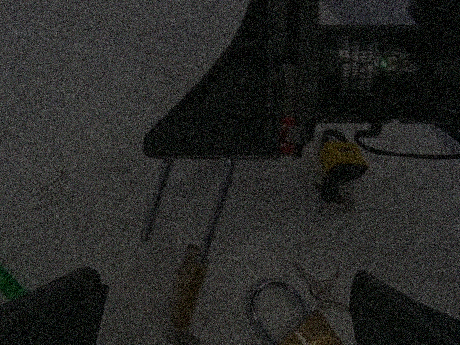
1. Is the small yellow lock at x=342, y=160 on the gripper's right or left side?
right
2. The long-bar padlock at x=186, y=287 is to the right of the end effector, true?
no
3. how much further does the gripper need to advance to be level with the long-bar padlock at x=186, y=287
8.2 cm
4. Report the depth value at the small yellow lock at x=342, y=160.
44.9 cm
